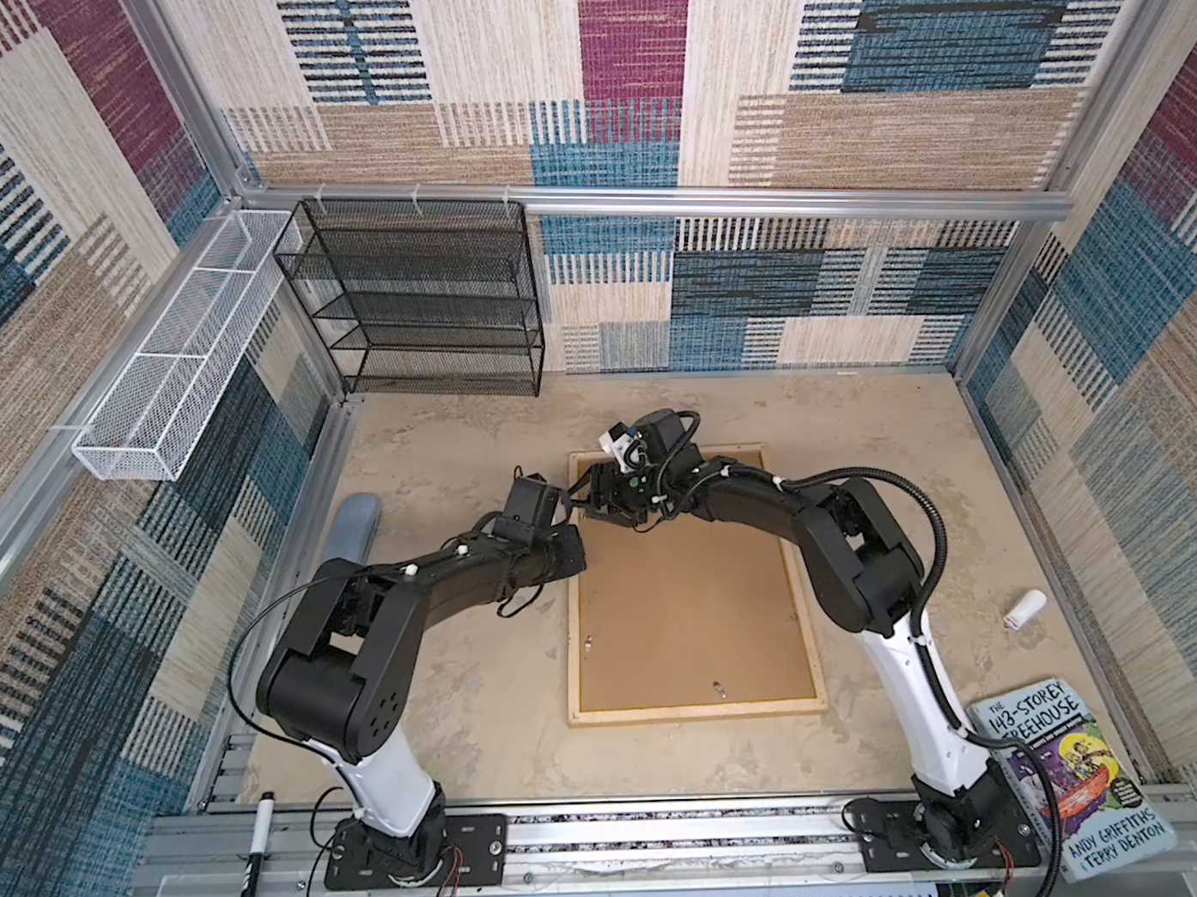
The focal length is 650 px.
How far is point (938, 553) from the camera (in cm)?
57.4
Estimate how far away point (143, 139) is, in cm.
78.6
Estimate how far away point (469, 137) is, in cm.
91.2
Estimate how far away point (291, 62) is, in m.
0.827
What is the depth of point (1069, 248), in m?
0.971
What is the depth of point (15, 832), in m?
0.602
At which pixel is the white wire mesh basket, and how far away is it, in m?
(154, 419), 0.720 m
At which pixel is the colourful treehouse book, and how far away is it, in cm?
(1108, 819), 74.4 cm
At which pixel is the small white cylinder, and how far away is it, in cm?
(1032, 603), 90.9 cm
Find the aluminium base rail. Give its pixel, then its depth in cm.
(191, 873), 73.9 cm
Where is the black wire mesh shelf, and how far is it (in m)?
(407, 298), 1.130 m
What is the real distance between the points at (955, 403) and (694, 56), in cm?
76.6
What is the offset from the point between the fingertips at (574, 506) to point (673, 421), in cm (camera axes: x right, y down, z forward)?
14.1, -12.5, -14.0
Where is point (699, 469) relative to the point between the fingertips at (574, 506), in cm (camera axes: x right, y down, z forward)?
17.2, -6.4, -16.6
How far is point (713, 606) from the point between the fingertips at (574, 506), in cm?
25.3
